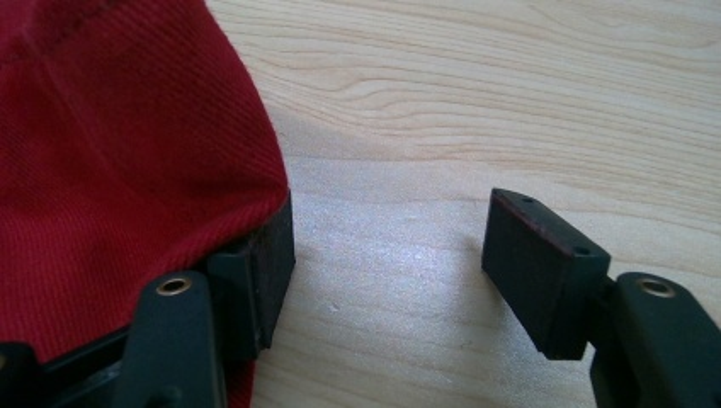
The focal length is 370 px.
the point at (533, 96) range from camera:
148 mm
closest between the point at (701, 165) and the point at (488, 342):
The point at (488, 342)
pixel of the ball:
Ball not visible
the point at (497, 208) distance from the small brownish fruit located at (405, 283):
No small brownish fruit visible
